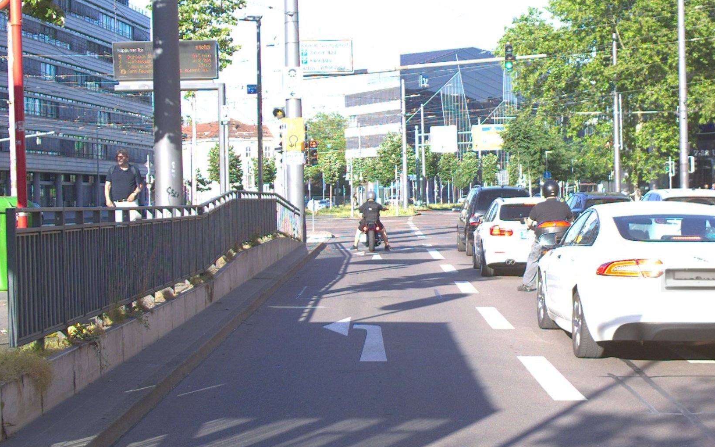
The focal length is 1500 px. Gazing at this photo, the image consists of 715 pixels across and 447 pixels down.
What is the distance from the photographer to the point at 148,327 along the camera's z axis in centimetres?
1311

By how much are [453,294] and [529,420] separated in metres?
12.5

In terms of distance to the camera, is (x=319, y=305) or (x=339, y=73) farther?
(x=339, y=73)

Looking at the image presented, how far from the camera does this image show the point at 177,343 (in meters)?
14.2

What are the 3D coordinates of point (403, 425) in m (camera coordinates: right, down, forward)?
(0.31, 1.34, 10.00)

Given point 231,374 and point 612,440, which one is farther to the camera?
point 231,374

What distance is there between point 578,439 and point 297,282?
54.0ft

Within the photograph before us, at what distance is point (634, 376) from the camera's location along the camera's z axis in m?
12.8

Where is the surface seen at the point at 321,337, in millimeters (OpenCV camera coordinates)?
(-392, 1218, 16097)

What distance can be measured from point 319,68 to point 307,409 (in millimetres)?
38397

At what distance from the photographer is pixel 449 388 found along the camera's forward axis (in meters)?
11.9

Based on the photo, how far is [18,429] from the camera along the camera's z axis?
8.51 metres

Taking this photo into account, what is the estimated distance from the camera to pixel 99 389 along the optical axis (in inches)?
427

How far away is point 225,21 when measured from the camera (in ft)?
93.0

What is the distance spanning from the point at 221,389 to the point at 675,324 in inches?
155

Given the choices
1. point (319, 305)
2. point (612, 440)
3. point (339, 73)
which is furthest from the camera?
point (339, 73)

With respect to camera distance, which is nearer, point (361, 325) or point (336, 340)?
point (336, 340)

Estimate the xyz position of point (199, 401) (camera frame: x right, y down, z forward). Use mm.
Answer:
(-1180, 1314, 11224)

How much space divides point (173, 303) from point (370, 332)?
2.41 meters

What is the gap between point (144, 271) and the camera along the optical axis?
1387 centimetres

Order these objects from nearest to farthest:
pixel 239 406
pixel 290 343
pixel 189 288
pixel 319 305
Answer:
1. pixel 239 406
2. pixel 290 343
3. pixel 189 288
4. pixel 319 305

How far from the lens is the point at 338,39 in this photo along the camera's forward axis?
160 feet

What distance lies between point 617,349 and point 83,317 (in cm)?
505
